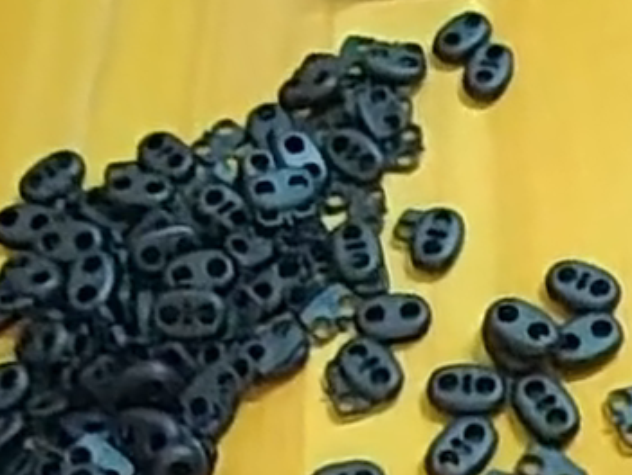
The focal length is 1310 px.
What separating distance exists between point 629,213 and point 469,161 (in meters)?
0.05

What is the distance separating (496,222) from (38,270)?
5.34 inches

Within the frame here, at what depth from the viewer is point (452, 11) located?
44.8 centimetres

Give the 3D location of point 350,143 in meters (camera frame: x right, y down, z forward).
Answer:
(0.011, -0.030, 0.409)

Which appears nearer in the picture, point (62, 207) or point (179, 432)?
point (179, 432)

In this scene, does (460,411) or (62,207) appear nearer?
(460,411)

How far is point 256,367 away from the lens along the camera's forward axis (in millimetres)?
369

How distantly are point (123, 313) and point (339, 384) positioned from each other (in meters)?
0.07

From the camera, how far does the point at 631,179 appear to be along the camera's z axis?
1.308 ft

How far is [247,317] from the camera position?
1.258ft

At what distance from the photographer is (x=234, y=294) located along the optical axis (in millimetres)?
385

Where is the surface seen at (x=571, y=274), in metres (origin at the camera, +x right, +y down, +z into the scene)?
(0.074, 0.011, 0.375)

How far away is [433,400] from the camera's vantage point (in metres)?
0.36

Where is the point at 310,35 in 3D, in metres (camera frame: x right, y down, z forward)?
(-0.002, -0.070, 0.451)

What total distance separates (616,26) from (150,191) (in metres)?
0.17

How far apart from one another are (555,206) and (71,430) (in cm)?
15.5

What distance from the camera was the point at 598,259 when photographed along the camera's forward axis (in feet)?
1.24

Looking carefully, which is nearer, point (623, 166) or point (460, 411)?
point (460, 411)

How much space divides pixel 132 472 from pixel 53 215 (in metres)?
0.09

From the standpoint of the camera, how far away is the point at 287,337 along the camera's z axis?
375mm

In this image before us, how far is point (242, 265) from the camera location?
0.39 metres
